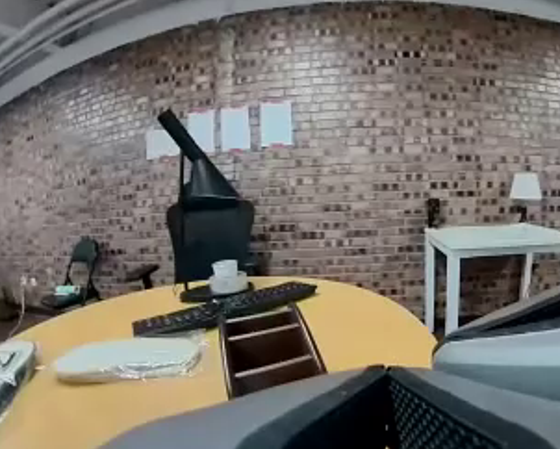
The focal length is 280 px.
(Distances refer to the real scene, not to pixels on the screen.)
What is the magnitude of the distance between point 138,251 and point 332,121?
1857mm

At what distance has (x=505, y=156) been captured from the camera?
4.850 feet

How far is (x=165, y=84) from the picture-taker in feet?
7.072

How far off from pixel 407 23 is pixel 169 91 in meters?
1.814

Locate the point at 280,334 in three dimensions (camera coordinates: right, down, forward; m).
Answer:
(-0.004, 0.136, 0.344)

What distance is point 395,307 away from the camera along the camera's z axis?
590mm

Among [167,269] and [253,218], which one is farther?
[167,269]

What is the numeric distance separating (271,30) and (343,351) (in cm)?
216.9

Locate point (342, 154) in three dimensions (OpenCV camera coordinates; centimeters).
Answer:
(39.5, -46.9, 182.2)

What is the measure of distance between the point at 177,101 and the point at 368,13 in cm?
152.4

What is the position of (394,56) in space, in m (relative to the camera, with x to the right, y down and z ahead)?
(0.698, -1.172, 1.649)

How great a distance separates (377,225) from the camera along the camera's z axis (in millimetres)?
1802

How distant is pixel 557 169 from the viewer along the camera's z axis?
4.434 ft

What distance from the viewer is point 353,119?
1.776 meters

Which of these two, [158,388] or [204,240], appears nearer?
[158,388]

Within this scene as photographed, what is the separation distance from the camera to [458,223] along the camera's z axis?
1.629 m

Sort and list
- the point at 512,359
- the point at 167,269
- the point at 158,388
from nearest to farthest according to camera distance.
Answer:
1. the point at 512,359
2. the point at 158,388
3. the point at 167,269

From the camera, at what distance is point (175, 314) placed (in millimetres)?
683

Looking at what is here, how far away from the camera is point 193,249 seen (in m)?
1.713

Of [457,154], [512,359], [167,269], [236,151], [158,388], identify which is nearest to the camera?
[512,359]

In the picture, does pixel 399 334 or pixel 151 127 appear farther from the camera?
pixel 151 127

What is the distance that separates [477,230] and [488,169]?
50.1 cm

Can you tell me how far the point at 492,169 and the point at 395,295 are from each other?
3.764 feet
